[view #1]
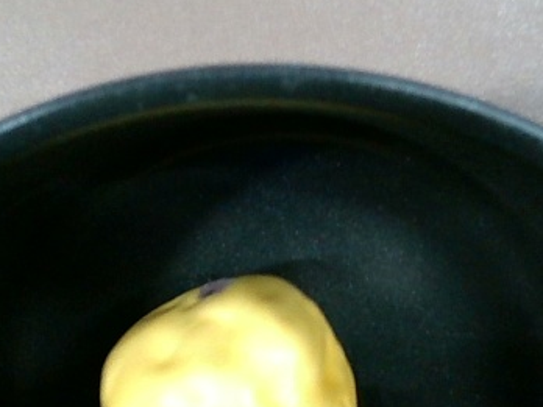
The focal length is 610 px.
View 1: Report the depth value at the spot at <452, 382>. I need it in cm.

16.3

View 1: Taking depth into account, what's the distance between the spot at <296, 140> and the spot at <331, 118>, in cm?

1.4

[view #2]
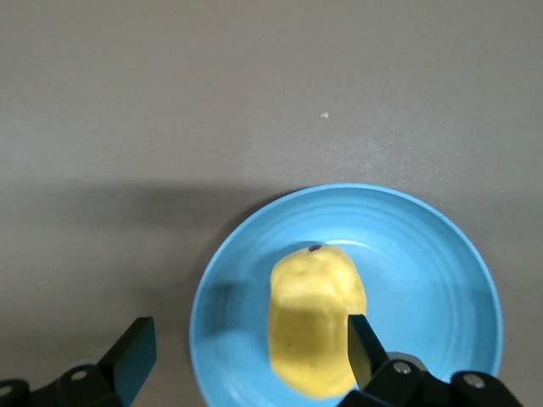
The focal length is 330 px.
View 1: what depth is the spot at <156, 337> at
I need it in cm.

12.9

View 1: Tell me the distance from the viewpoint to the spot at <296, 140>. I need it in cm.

15.5

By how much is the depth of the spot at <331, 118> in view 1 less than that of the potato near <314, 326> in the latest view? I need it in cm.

3.0

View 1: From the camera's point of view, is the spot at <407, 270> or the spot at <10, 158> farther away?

spot at <407, 270>

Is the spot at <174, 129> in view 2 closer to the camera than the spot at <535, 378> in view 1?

No.

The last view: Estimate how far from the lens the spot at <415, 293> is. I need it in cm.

21.6

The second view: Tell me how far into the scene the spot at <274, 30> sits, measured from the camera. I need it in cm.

21.7

